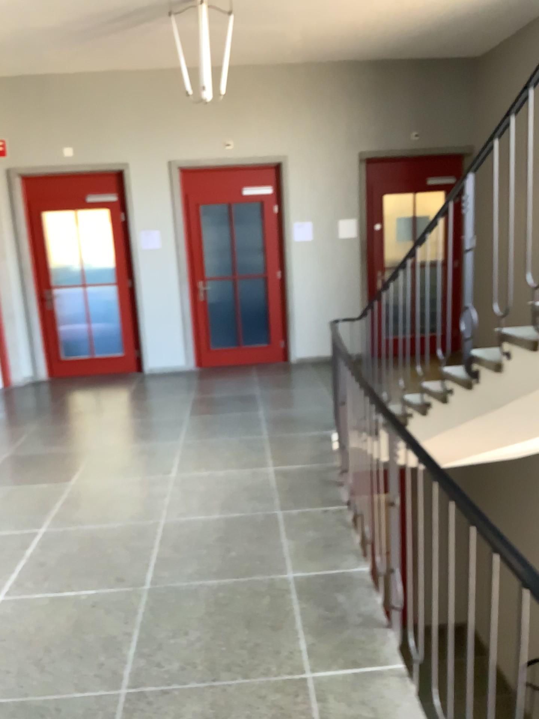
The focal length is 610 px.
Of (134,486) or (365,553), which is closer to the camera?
(365,553)

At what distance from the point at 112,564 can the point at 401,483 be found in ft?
5.40

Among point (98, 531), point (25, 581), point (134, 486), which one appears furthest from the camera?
point (134, 486)

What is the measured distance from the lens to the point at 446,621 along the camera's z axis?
5.81 ft

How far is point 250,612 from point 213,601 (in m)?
0.19

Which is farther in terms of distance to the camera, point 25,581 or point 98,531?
point 98,531

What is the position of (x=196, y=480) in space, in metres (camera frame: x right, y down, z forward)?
(-0.48, 0.86, 4.05)

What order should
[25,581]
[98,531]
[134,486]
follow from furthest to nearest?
[134,486] > [98,531] > [25,581]

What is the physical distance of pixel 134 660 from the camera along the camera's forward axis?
7.82ft

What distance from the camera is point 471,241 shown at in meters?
3.05

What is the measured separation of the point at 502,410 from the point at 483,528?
5.89ft

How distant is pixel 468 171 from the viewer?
3.01m

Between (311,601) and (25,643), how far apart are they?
122cm

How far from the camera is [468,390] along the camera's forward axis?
3.30m

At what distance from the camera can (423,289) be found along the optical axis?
3.60 metres

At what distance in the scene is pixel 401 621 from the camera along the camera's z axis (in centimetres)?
235

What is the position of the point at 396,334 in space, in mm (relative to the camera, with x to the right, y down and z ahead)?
(852, -116, 4051)

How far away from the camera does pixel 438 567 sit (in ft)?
6.00

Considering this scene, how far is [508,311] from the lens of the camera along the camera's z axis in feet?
9.12

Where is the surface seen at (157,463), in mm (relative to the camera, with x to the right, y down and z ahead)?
(-803, 808, 4379)

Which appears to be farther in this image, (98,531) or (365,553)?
(98,531)

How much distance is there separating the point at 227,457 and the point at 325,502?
1011mm

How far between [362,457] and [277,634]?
89cm
